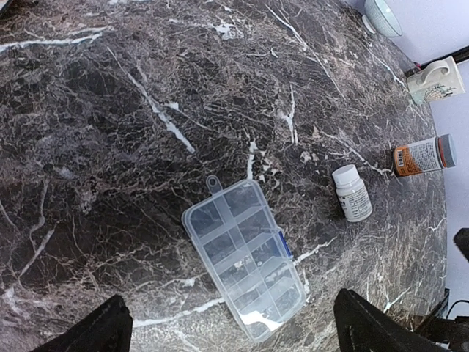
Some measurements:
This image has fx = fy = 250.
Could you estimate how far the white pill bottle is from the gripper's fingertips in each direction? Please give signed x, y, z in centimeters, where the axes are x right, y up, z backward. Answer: (13.0, 3.6, -15.3)
